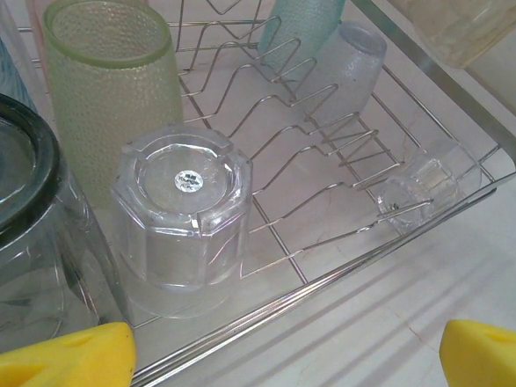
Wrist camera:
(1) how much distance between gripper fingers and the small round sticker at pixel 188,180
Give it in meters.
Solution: 0.095 meters from the fingertips.
